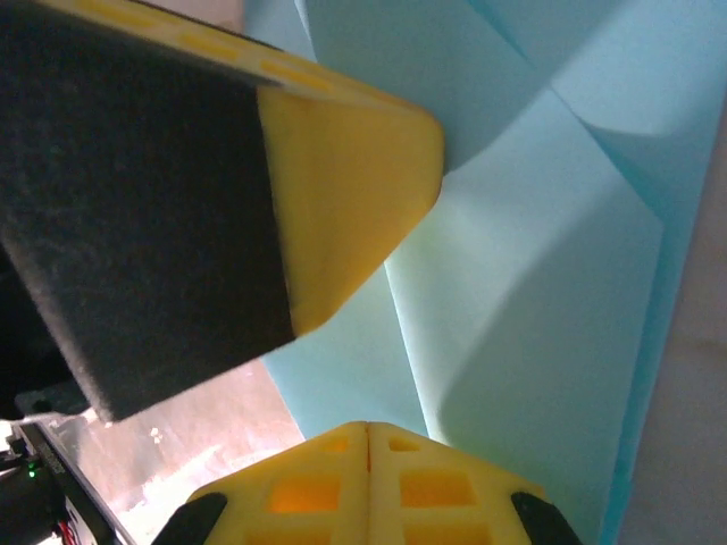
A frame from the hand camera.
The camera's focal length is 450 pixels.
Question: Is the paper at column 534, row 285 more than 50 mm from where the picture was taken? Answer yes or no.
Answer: Yes

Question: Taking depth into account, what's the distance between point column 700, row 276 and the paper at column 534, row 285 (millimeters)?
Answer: The distance from point column 700, row 276 to the paper at column 534, row 285 is 24 mm.

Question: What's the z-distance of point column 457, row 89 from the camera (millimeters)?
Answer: Point column 457, row 89 is at a depth of 78 mm.

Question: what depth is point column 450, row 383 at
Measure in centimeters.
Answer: From where the picture was taken, point column 450, row 383 is about 9.4 cm away.

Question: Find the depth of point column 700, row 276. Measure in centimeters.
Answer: In this image, the depth of point column 700, row 276 is roughly 6.2 cm.

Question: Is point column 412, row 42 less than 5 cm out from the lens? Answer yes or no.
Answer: No

